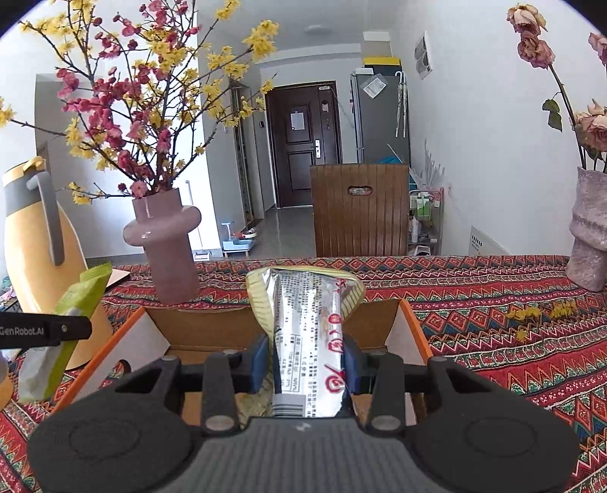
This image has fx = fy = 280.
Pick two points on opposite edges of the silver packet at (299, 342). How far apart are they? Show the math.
Actual size ≈ 2.8 cm
Opposite edges: (274, 343), (343, 342)
Size in the image = sqrt((343 - 274)^2 + (343 - 342)^2) = 69 px
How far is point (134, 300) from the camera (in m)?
0.495
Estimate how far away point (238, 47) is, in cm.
274.6
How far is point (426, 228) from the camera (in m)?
1.856
